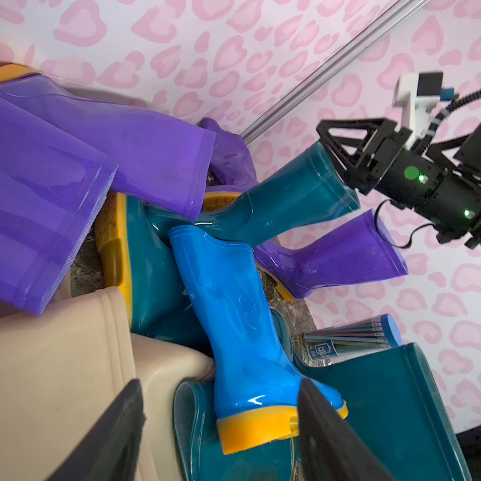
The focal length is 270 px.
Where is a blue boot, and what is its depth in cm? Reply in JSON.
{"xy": [258, 379], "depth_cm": 29.5}
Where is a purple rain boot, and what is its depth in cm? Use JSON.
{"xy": [232, 166], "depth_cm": 65.1}
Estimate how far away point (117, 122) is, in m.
0.34
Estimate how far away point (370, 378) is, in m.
0.40
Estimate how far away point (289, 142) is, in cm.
79.4
